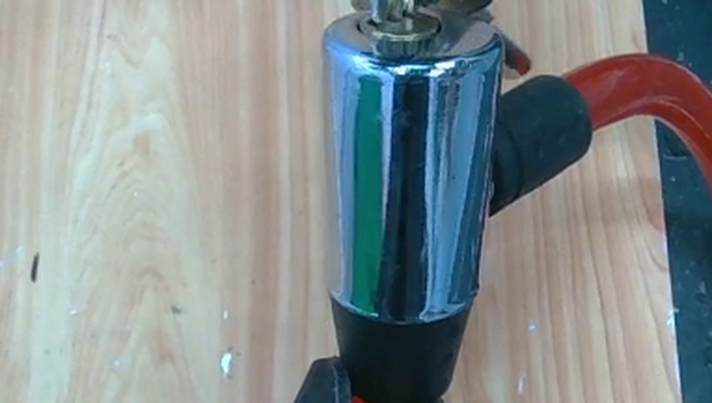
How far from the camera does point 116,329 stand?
271 mm

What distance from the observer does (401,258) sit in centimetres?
11.7

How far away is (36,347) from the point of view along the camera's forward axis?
0.278 meters

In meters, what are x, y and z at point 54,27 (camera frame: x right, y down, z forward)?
(-0.112, -0.064, 0.318)

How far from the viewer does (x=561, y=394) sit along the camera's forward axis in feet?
0.724

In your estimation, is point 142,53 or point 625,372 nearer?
point 625,372

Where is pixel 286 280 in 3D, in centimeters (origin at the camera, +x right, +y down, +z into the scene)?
(-2.2, 2.6, 25.7)

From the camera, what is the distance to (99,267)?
280 millimetres

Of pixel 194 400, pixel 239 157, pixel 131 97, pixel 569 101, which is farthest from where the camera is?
pixel 131 97

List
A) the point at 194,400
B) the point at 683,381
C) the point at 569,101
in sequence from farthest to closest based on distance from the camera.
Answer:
the point at 194,400
the point at 683,381
the point at 569,101

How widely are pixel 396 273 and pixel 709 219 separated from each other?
147mm

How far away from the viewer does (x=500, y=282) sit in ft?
0.774

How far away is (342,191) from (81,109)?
21.1cm

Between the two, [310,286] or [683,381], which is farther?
[310,286]

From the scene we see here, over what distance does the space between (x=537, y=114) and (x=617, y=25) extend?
128mm

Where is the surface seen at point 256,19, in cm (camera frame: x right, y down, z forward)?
(-3.4, -6.2, 29.1)

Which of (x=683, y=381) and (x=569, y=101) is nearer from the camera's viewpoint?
(x=569, y=101)

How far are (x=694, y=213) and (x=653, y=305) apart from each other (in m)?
0.031

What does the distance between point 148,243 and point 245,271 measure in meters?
0.038

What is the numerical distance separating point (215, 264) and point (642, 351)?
0.137m

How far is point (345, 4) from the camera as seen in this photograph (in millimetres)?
281

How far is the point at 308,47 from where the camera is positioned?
0.921ft

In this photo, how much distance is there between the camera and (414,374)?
4.94 inches
